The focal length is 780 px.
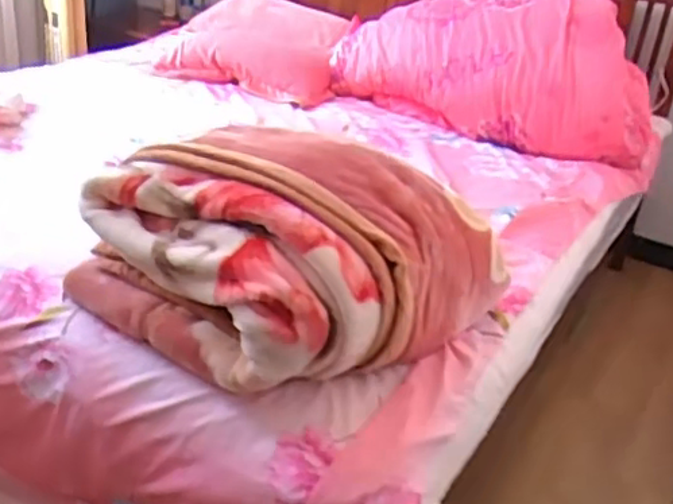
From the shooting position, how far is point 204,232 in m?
1.203

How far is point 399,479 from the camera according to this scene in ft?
3.429

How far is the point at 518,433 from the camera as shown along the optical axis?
2.105 metres

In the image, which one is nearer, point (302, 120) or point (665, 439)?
point (665, 439)

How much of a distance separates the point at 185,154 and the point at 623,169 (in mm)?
1443

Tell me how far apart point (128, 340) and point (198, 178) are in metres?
0.283

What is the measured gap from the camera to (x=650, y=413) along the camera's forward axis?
7.141 ft

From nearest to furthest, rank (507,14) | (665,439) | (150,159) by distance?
(150,159) → (665,439) → (507,14)

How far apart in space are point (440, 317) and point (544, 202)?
0.752 m

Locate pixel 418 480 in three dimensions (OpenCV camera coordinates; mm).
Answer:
(113, 314, 1074)

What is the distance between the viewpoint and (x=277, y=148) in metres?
1.327

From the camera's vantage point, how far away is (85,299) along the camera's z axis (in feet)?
4.351

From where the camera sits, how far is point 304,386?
1.188 m

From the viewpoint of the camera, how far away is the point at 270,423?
1.168 metres

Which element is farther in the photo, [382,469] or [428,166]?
[428,166]

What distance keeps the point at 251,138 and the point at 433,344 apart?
0.494m

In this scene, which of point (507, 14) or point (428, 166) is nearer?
point (428, 166)

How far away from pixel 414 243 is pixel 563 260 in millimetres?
605

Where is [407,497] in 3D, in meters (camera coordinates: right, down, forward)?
(0.095, 0.327, 1.039)

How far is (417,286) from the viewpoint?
1204 mm

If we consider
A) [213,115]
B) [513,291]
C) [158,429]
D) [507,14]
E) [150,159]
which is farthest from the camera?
[213,115]

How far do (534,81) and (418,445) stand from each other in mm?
1456

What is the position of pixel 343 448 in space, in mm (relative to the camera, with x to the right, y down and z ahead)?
(9, 269, 1073)
